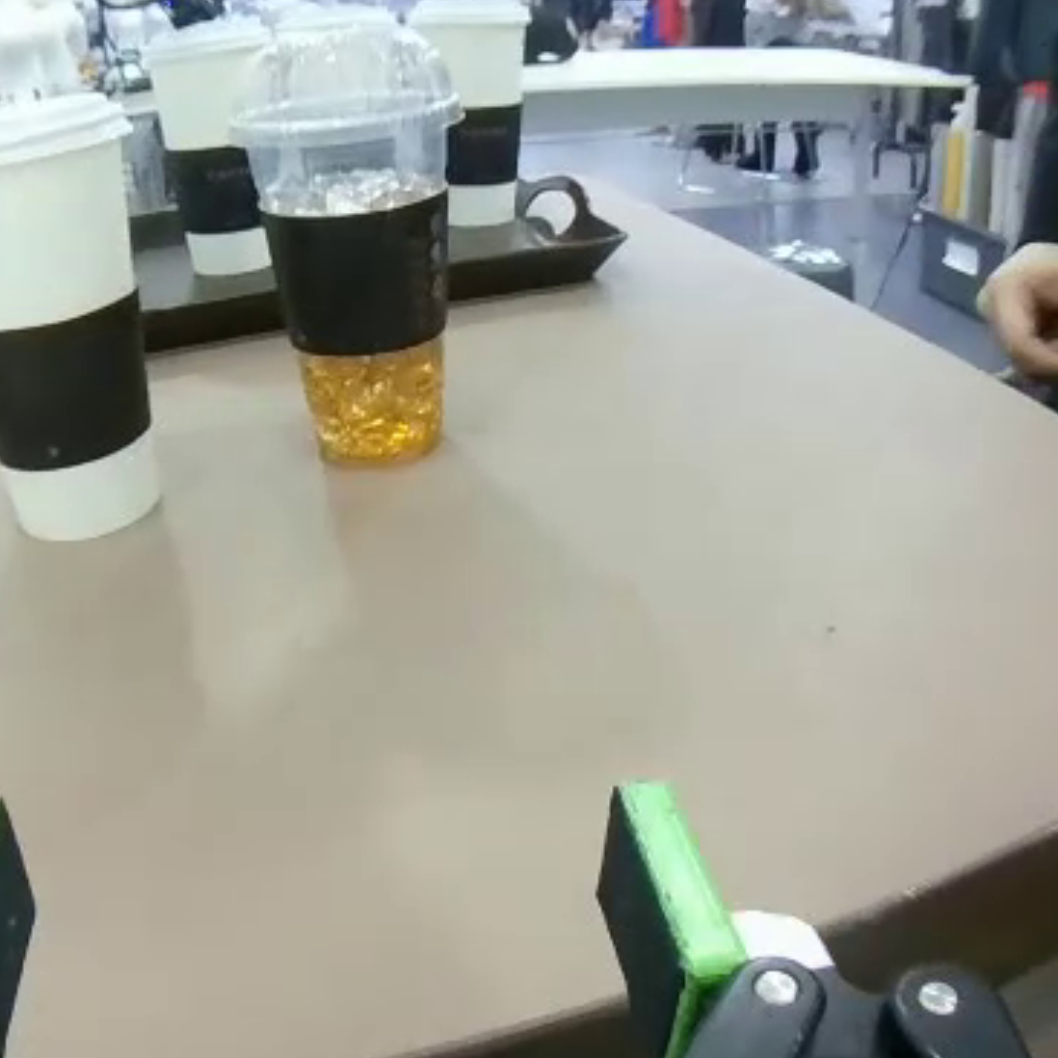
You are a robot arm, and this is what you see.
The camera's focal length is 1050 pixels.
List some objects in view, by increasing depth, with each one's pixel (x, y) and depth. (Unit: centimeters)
1. clear plastic cup: [342, 122], 36.1 cm
2. white paper cup: [195, 73], 62.5 cm
3. dark brown tray: [469, 244], 73.8 cm
4. white table: [628, 88], 184.2 cm

